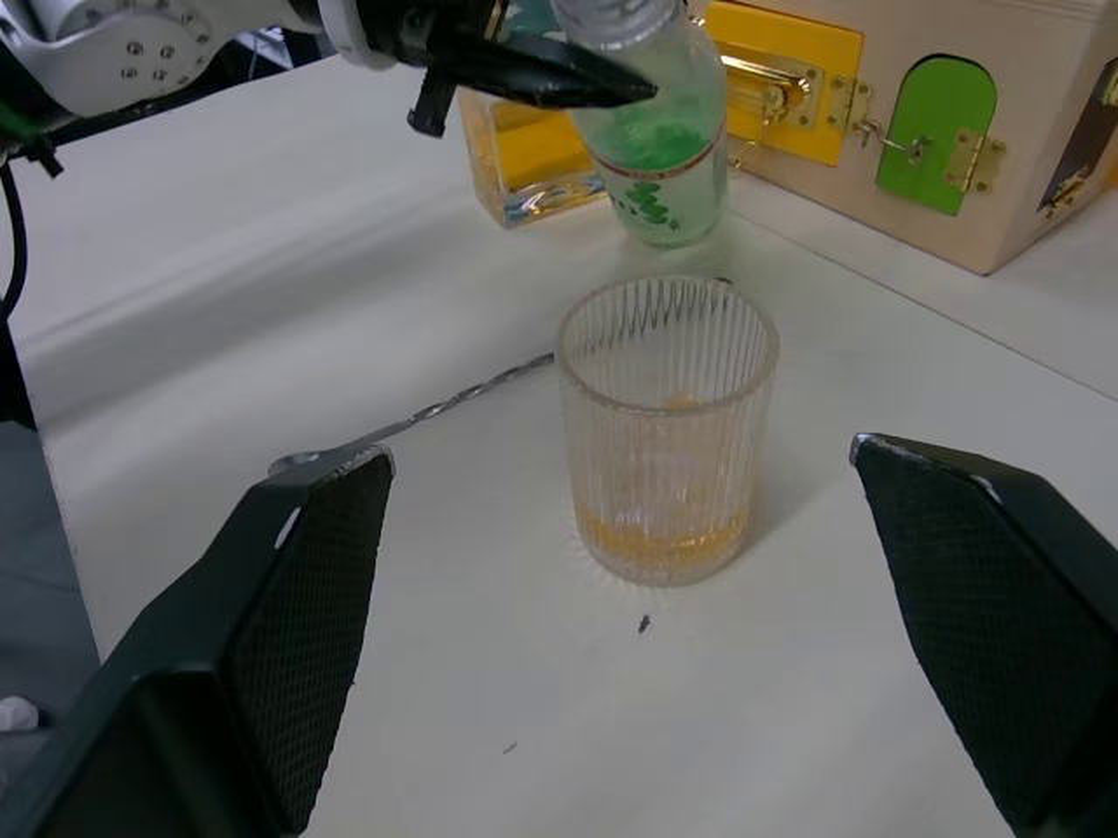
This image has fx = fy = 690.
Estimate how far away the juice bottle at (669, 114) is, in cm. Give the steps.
Actual size ≈ 7.2 cm
Edges: (578, 130), (725, 105)
Size in the image = √((725 − 578)² + (130 − 105)²) = 149 px
Distance from the camera = focal length × actual size ÷ size in the image = 690 × 7.2 ÷ 149 = 33.3 cm
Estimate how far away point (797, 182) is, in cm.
42.8
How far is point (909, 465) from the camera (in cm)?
8.9
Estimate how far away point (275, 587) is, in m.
0.06
